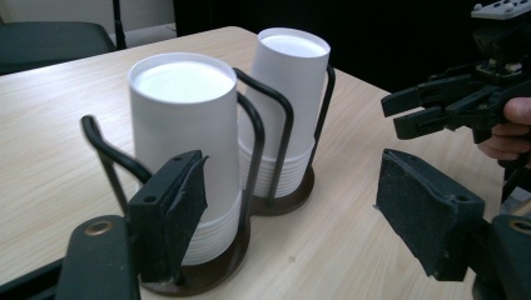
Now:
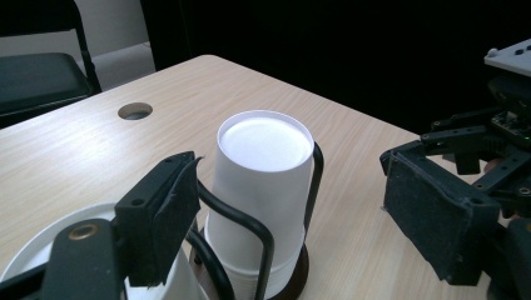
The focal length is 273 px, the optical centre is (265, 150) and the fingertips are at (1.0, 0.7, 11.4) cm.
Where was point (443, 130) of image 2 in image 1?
[437, 80]
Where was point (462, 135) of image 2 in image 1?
[451, 81]
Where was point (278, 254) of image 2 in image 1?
[293, 146]
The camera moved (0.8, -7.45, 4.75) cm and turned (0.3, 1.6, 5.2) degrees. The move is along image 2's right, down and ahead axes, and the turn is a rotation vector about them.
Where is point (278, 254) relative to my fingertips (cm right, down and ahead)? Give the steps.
In image 1: (293, 146)
Lens distortion: small
Without the rotation = (293, 146) rotated by (-0.3, -1.6, -5.2) degrees = (285, 145)
Parallax in y = 145 - 254 = -109 px
Pixels from centre = 145 - 150 = -5 px
Depth = (focal length * move down - pixels from centre * move ahead) / parallax = (273 * (-7.45) - (-5) * 4.75) / (-109) = (-2033.85 - (-23.75)) / (-109) = -2010.1 / (-109) = 18.4 cm
Right of the camera = (x - centre x) * depth / focal length = (278 - 265) * 18.4 / 273 = 0.9 cm
Down from the camera = (y - centre y) * depth / focal length = (254 - 150) * 18.4 / 273 = 7.0 cm
From the fingertips = (right, down, depth) - fingertips = (0.9, 7.0, 18.4) - (1.0, 0.7, 11.4) = (-0.1, 6.3, 7.0) cm
If I closed now, would that point be between the fingertips? no
